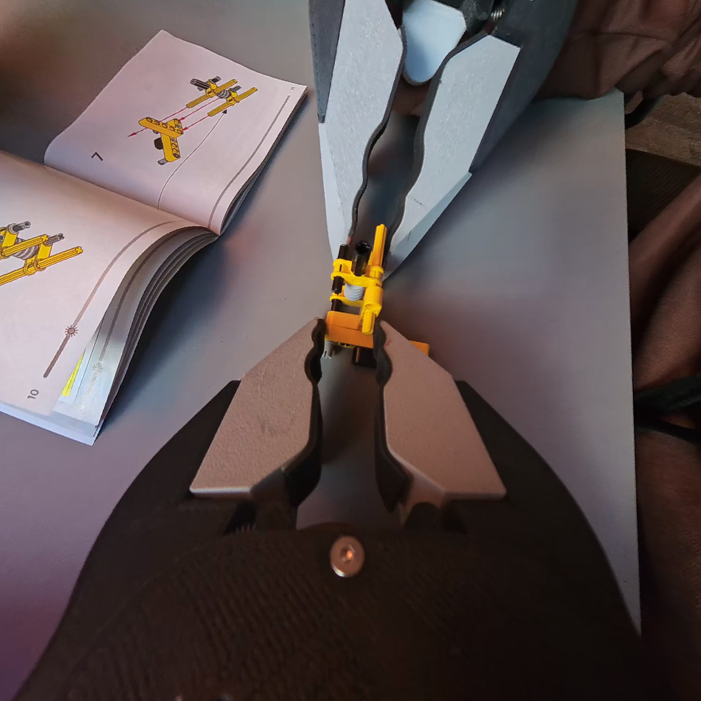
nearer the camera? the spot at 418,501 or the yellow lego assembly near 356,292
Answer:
The spot at 418,501.
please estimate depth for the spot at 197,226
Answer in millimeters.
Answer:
140 mm.
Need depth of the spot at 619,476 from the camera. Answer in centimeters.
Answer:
15.3 cm.
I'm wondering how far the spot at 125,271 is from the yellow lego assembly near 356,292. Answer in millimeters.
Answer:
91 mm.
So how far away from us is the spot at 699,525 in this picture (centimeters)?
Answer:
13.3 cm.
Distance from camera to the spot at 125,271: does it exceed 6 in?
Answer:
No.
